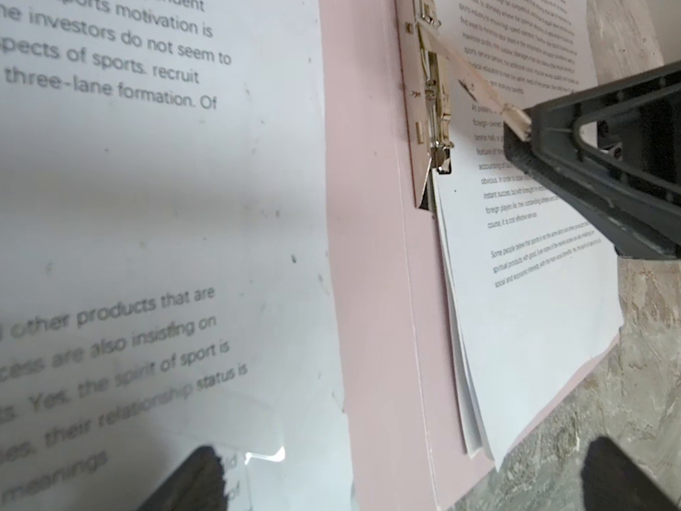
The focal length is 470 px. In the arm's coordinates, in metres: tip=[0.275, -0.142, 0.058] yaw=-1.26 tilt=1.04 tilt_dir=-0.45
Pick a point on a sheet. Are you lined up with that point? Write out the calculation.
Sheet: pixel (42, 286)
Going straight down, the gripper lands at: (270, 434)
Error right in the picture ~ -0.053 m
Error up in the picture ~ 0.034 m
Picture right, in the arm's axes = (cos(yaw), sin(yaw)) = (cos(-1.26), sin(-1.26)) = (0.306, -0.952)
Picture up, in the arm's axes = (-sin(yaw), cos(yaw)) = (0.952, 0.306)
Move = error right * picture right + error up * picture up = -0.053 * (0.306, -0.952) + 0.034 * (0.952, 0.306) = (0.016, 0.061) m
Goal = tip + move = (0.275, -0.142) + (0.016, 0.061) = (0.291, -0.081) m
Length of the move = sqrt(0.016**2 + 0.061**2) = 0.063 m
Lined up (within 0.02 m)? 0.063 >= 0.02, so no
